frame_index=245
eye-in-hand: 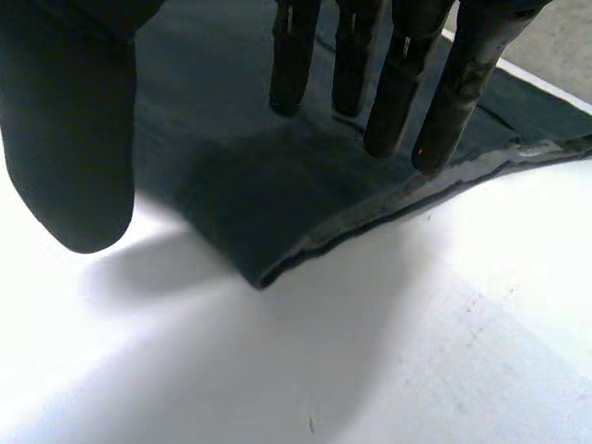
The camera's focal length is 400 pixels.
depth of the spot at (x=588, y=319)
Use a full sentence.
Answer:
The distance from the camera to the spot at (x=588, y=319) is 17.5 cm.
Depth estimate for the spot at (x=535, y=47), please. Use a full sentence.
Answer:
From the lens, the spot at (x=535, y=47) is about 57.5 cm away.
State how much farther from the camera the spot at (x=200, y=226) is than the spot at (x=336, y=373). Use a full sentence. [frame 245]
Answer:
The spot at (x=200, y=226) sits deeper in the scene than the spot at (x=336, y=373), by 2.3 cm.
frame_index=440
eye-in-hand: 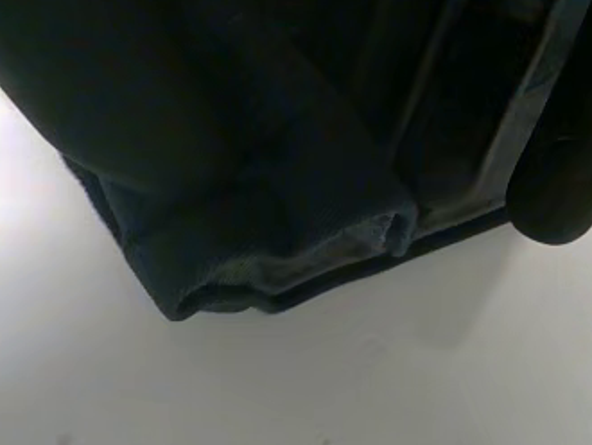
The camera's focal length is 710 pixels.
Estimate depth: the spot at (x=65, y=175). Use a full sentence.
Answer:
The distance from the camera to the spot at (x=65, y=175) is 14.0 cm.
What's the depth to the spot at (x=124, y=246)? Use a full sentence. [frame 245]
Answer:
The spot at (x=124, y=246) appears at a camera distance of 13.3 cm.
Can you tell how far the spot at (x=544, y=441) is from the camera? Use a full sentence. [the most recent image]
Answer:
From where the picture was taken, the spot at (x=544, y=441) is about 13.7 cm away.
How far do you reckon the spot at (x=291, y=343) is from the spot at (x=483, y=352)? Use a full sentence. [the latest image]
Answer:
A string stretched from the spot at (x=291, y=343) to the spot at (x=483, y=352) would measure 4.0 cm.
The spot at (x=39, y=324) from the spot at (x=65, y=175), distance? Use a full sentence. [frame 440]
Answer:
As the crow flies, the spot at (x=39, y=324) to the spot at (x=65, y=175) is 3.0 cm.
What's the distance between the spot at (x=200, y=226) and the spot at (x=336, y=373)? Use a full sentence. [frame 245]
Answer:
The distance from the spot at (x=200, y=226) to the spot at (x=336, y=373) is 7.0 cm.
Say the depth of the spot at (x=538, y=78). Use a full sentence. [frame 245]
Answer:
Seen from the camera, the spot at (x=538, y=78) lies at a depth of 58.5 cm.
